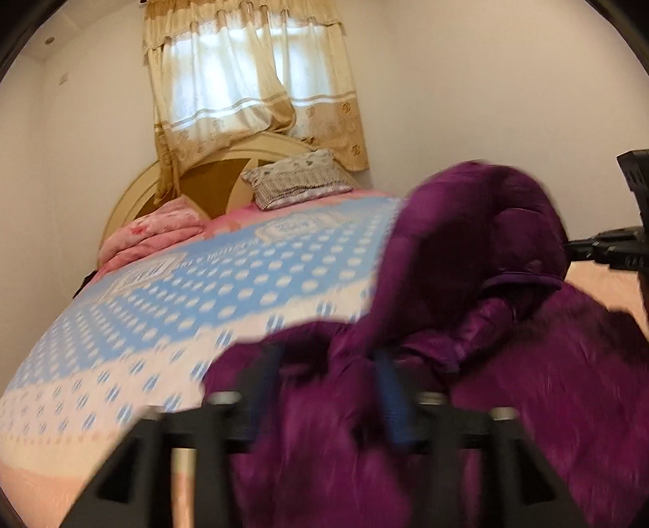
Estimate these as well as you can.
Measured point to point, the surface at (374, 106) and the surface at (309, 122) are 0.51 m apart.
The depth at the surface at (503, 144) is 1.08 m.
The z-distance from the camera to the surface at (459, 114) is 1.28 m.
The estimated distance from the surface at (113, 187) to the surface at (503, 144) is 2.38 m.
The straight-line distance between the surface at (459, 114) and the surface at (377, 125) is 0.61 m.
Between the surface at (113, 187) and the surface at (374, 106), the one that comes first in depth is the surface at (113, 187).
Of the surface at (259, 103) and the surface at (309, 122), the shallower in depth is the surface at (259, 103).
The surface at (377, 125) appears at a camera distance of 1.65 m.
